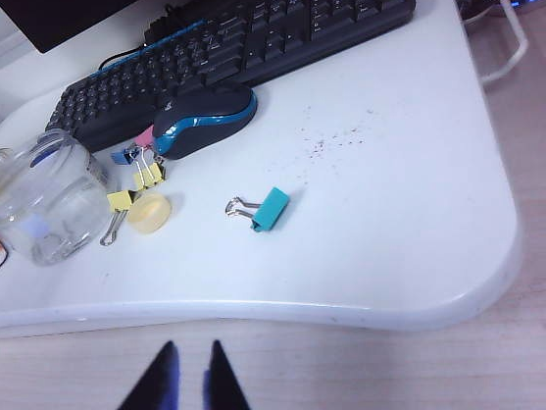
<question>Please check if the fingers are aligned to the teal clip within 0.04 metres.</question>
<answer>No.</answer>
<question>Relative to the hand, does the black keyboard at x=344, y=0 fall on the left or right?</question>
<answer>Right.</answer>
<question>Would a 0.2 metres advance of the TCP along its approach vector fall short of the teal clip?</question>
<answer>No.</answer>
